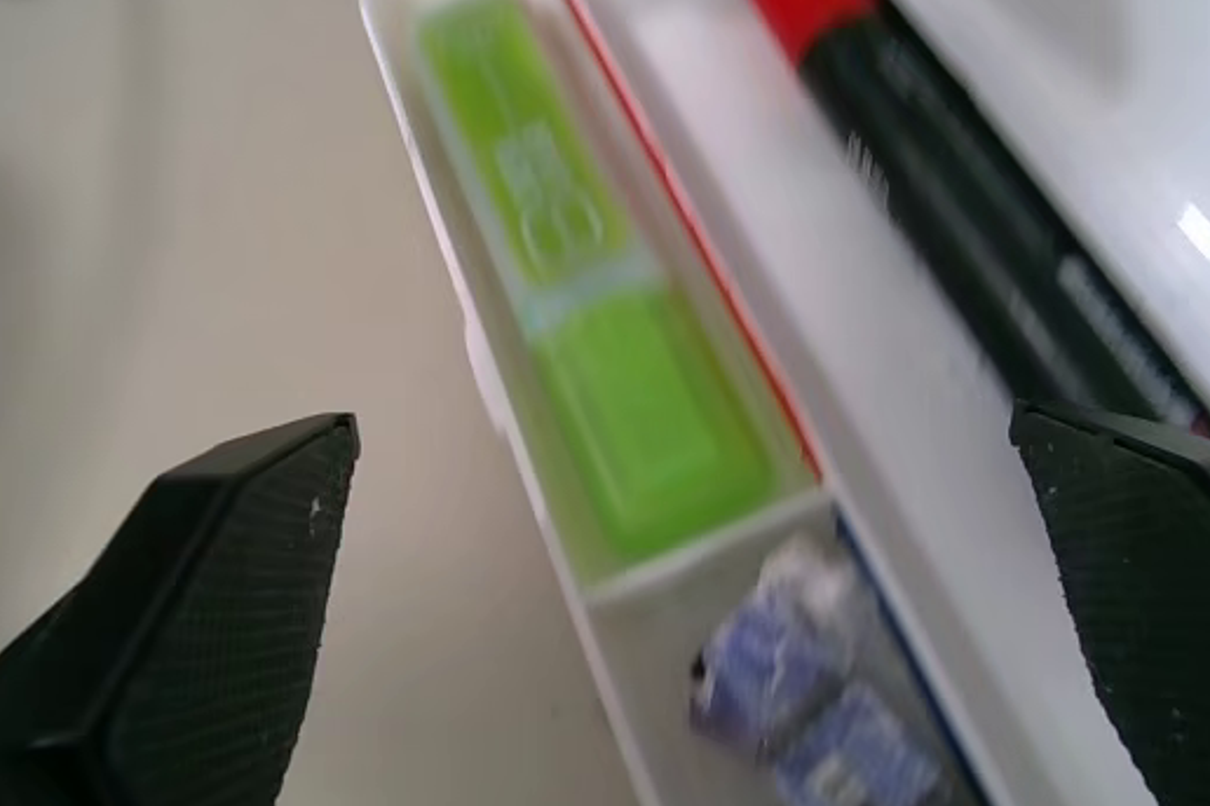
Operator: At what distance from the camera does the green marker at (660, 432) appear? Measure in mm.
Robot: It's roughly 139 millimeters from the lens.
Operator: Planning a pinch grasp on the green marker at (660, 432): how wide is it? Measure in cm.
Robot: The green marker at (660, 432): about 2.4 centimeters.
